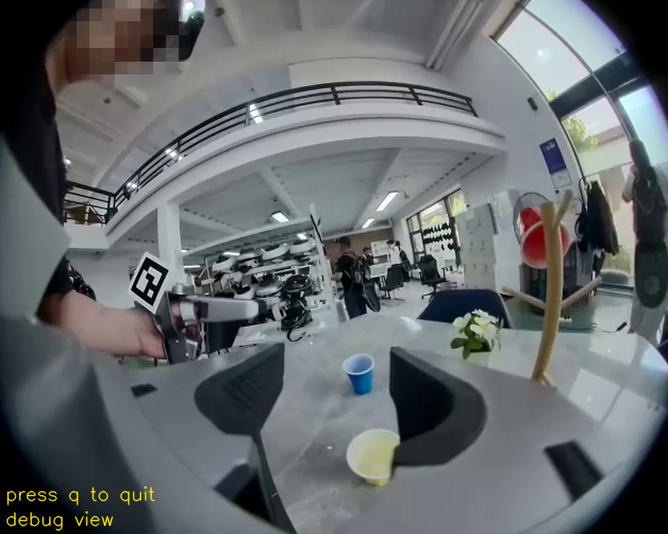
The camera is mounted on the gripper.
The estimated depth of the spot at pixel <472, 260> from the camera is 8.6 feet.
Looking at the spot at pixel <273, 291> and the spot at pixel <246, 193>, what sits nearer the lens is the spot at pixel <273, 291>.
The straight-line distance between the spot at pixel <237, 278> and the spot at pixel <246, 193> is 6.2 feet.
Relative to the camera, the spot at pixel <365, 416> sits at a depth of 0.8 feet.
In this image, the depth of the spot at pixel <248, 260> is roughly 5.7 feet.
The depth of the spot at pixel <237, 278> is 5.3 feet.
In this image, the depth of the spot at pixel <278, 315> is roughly 5.3 feet.
